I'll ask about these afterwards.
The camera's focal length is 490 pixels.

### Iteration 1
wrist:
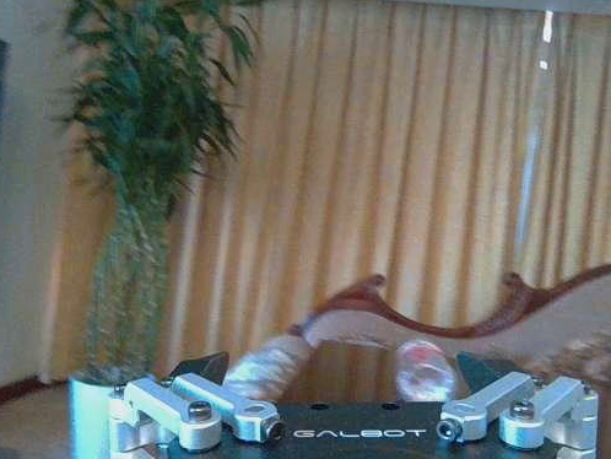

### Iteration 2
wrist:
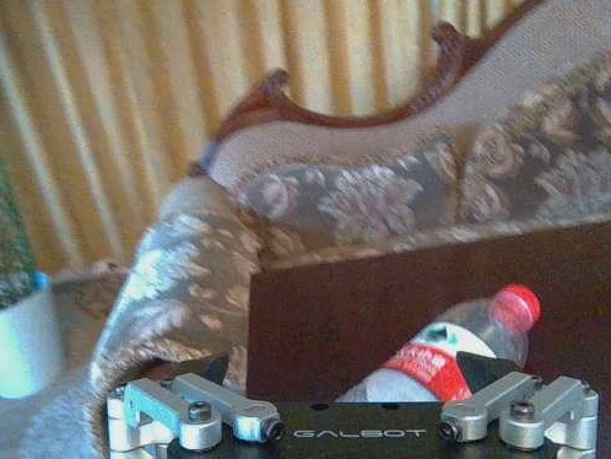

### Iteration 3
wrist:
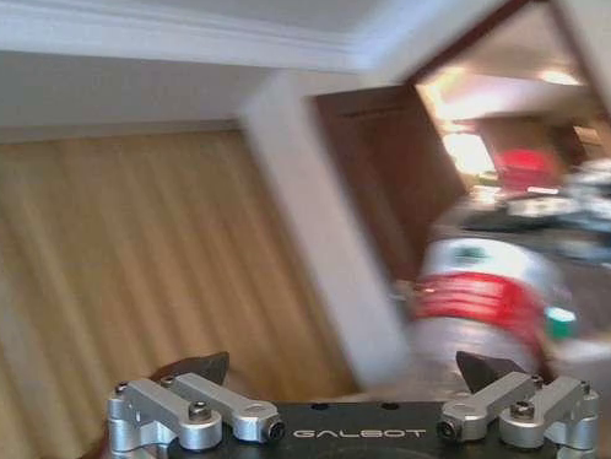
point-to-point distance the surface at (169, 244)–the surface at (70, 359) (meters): 0.79
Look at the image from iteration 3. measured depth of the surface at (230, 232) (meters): 2.99
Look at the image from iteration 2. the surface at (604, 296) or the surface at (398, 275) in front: surface at (604, 296)
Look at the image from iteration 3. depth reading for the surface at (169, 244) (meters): 2.70
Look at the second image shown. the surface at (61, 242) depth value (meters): 2.25
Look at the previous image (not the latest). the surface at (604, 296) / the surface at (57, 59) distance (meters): 2.09
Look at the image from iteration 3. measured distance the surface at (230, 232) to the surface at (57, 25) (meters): 1.47
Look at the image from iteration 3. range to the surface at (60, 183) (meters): 2.46
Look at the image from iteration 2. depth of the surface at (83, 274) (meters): 2.35
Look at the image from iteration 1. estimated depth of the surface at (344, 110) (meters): 2.62
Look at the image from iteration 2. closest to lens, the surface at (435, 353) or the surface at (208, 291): surface at (435, 353)
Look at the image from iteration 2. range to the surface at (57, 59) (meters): 1.94
